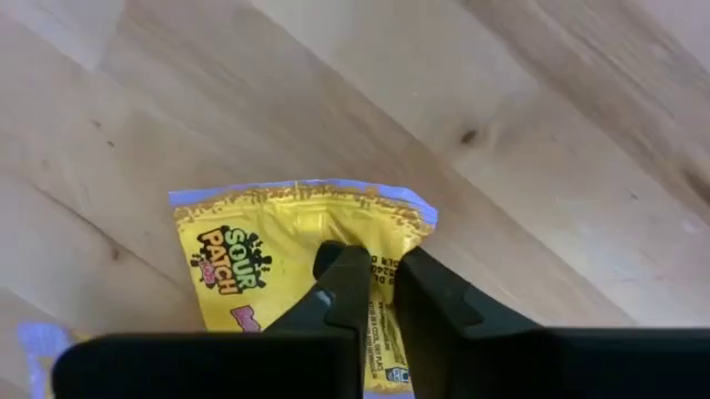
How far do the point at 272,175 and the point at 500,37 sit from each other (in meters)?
0.072

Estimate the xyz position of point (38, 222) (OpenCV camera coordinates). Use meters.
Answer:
(-0.105, 0.008, 0.119)

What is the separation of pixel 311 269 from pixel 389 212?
3.1 cm

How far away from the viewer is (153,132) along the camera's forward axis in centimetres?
10.6

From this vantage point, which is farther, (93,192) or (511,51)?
(93,192)

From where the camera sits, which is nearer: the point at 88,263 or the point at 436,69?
the point at 436,69

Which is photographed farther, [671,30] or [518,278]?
[518,278]

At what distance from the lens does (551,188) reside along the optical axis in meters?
0.103

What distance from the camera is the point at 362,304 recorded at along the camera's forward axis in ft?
0.222

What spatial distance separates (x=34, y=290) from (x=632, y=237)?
200mm

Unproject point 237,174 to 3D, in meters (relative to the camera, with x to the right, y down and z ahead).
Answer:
(-0.035, -0.007, 0.108)

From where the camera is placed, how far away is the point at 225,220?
4.30 inches

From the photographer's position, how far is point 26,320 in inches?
5.31

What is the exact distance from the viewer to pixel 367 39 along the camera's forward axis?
9.3cm

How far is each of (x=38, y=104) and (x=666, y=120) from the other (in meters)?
0.175

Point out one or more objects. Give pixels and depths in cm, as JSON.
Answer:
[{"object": "square yellow packet", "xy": [277, 249], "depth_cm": 11.0}]

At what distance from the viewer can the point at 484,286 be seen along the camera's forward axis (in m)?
0.115

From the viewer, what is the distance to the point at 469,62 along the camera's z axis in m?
0.093
